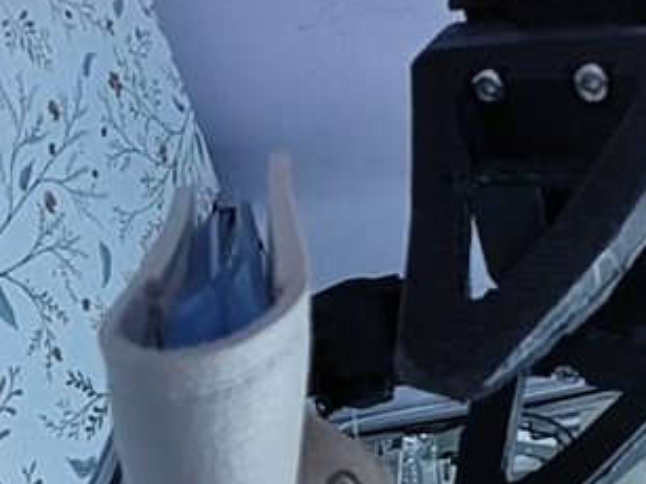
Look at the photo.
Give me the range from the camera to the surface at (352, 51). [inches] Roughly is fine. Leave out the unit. 26
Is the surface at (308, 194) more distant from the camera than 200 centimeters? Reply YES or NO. NO.
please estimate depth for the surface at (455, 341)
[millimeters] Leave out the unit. 102
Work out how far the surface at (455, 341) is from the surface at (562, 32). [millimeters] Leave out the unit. 70
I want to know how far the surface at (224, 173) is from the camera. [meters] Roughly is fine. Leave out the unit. 0.71
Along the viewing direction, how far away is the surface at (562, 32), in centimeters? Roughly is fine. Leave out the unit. 13
